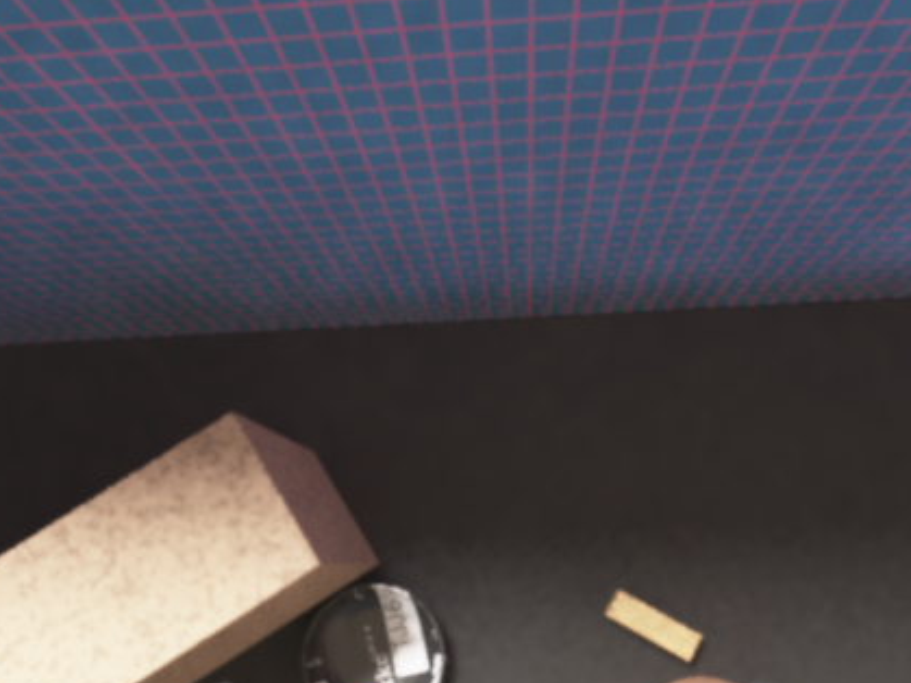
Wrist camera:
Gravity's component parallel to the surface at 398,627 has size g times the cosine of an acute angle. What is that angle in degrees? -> 89 deg
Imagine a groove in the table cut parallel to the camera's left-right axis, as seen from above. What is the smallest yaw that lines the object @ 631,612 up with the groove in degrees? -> 29 deg
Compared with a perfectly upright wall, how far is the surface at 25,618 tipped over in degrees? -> 90 deg
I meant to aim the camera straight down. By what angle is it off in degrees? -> 17 deg
